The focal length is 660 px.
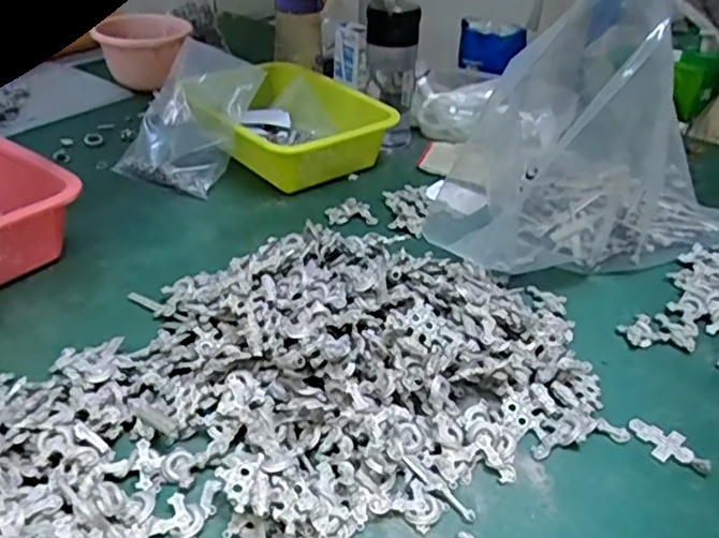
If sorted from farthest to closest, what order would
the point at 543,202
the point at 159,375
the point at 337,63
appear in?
the point at 337,63, the point at 543,202, the point at 159,375

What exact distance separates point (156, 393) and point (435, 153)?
1.693ft

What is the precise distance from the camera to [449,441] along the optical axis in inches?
17.86

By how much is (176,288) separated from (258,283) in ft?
0.39

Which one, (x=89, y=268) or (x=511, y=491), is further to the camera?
(x=89, y=268)

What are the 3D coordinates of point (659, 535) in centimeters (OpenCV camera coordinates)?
(18.9, 16.8, 41.6)

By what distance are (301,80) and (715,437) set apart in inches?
28.20

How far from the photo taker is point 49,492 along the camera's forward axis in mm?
408

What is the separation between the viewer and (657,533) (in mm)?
417

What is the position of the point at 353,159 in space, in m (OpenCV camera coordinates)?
(-0.007, -0.137, 0.825)

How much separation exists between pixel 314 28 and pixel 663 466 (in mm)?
831

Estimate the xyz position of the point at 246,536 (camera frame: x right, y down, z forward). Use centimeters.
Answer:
(-6.9, 16.4, 40.5)

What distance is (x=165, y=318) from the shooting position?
0.58 m

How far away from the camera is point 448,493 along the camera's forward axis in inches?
16.94

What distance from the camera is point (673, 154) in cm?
70.8

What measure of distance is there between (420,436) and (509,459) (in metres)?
0.06

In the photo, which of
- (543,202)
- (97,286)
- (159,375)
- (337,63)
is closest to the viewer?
(159,375)

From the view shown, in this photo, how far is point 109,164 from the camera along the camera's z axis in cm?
84.2

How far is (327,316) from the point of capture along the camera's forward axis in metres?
0.52

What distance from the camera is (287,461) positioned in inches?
16.24

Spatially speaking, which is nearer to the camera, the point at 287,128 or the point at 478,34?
the point at 287,128

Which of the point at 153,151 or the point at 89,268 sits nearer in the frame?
the point at 89,268

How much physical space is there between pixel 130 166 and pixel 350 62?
41.4 cm
